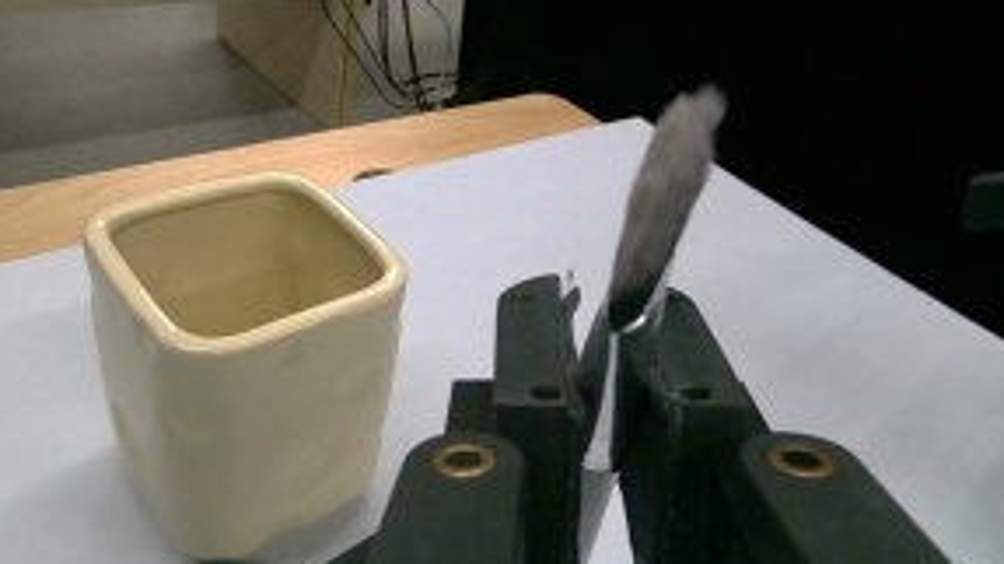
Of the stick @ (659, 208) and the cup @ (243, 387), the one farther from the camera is the cup.
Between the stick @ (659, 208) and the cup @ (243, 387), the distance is 16.0 centimetres.
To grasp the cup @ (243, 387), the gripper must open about 9.8 centimetres.
